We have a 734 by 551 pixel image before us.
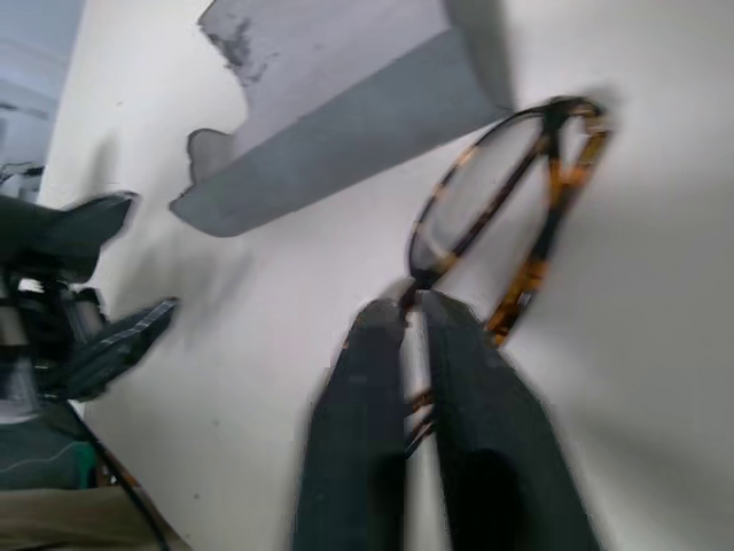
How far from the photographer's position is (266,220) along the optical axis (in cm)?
21.4

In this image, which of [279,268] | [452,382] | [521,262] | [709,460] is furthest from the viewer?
[279,268]

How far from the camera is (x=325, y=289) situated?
0.179 m

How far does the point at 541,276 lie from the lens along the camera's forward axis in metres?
0.118

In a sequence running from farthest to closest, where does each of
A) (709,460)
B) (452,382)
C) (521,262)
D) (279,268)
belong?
(279,268) > (521,262) > (709,460) > (452,382)

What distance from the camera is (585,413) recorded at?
10.6 cm

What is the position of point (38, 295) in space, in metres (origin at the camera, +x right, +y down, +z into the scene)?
(-0.147, 0.009, 0.202)

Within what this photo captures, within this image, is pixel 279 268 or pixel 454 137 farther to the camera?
pixel 279 268

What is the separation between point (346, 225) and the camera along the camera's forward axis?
0.176m

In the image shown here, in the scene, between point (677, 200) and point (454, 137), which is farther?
point (454, 137)

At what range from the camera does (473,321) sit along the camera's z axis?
80mm

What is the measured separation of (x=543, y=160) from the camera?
123mm

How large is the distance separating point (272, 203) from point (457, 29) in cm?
11.0

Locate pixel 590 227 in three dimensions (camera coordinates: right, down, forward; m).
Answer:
(0.056, -0.012, 0.112)

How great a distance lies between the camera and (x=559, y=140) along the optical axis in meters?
0.120

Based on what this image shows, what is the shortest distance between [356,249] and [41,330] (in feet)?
0.480

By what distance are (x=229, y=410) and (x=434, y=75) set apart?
0.166 meters

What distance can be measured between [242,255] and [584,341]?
16.7cm

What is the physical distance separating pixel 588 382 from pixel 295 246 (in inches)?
5.09

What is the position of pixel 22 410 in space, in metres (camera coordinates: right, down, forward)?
(-0.142, 0.056, 0.185)

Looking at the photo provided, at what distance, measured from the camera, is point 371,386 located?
0.067 m

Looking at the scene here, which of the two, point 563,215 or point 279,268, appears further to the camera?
point 279,268

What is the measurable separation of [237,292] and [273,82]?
10.3cm
